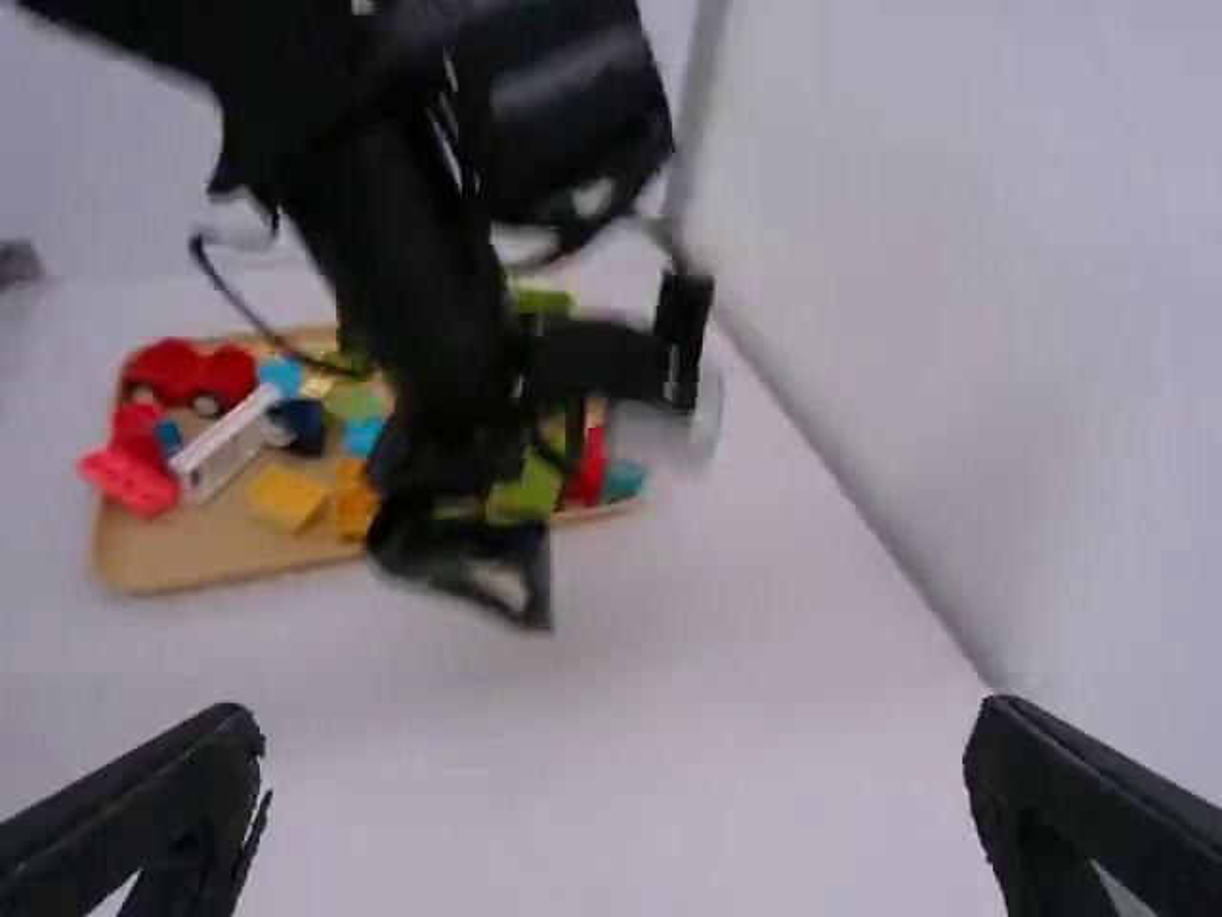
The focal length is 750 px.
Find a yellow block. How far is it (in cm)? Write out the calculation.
Position in the image: (289, 497)
Opposite edges: (276, 526), (300, 470)
Size in pixels = √((300 − 276)² + (526 − 470)²) = 61 px
Physical size ≈ 4.3 cm
Distance from the camera = focal length × physical size ÷ size in pixels = 750 × 4.3 ÷ 61 = 52.9 cm
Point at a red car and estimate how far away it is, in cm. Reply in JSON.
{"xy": [193, 375], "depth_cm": 57.7}
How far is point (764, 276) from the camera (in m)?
0.744
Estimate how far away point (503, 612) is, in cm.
31.0
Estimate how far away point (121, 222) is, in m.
0.686
